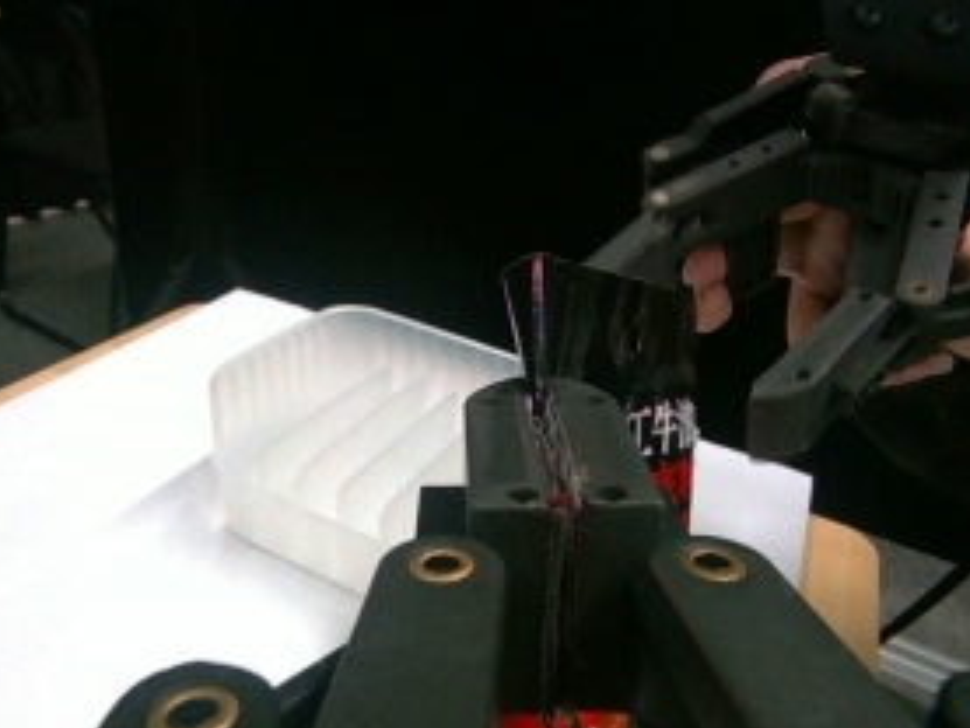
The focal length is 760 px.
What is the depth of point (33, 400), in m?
0.498
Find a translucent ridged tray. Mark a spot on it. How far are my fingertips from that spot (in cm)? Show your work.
Where the fingertips would meet: at (527, 470), depth ≈ 11.4 cm
Translucent ridged tray: at (334, 400), depth ≈ 42.5 cm
Ahead = object depth - fingertip depth = 42.5 - 11.4 = 31.1 cm
Right of the fingertips ≈ -8.1 cm
Down from the fingertips ≈ -1.9 cm
Distance = √(ahead² + right² + down²) = √(31.1² + (-8.1)² + (-1.9)²) = 32.2 cm
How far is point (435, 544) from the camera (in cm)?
7.6
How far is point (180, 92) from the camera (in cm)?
127.7
